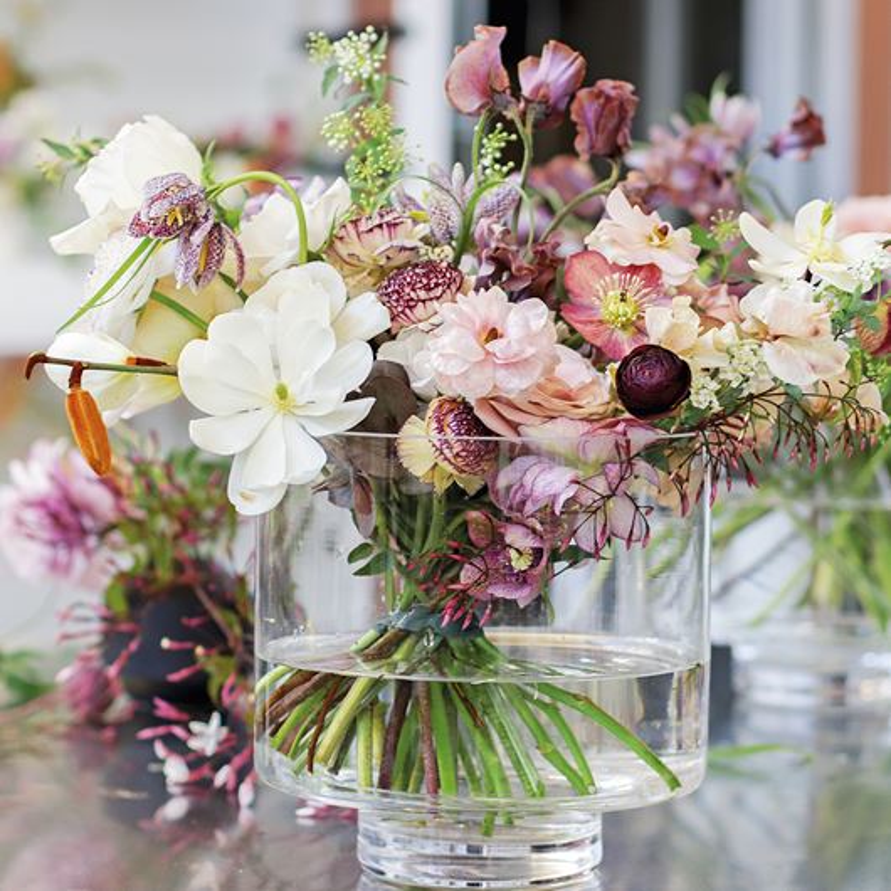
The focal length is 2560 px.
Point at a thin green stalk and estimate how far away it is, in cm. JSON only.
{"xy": [612, 730], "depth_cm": 114.1}
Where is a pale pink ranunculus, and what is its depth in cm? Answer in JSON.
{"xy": [552, 397], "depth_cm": 108.6}
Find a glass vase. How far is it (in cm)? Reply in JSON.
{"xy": [478, 663], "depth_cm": 112.7}
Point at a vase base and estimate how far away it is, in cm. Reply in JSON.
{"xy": [479, 853], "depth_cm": 114.8}
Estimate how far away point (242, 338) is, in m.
1.073
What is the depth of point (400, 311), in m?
1.099
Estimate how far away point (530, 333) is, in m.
1.059
